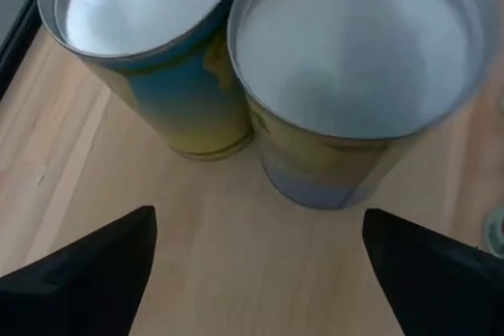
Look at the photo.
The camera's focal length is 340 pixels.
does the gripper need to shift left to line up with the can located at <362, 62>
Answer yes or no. No.
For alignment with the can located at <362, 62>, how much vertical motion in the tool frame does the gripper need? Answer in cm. 5.1cm up.
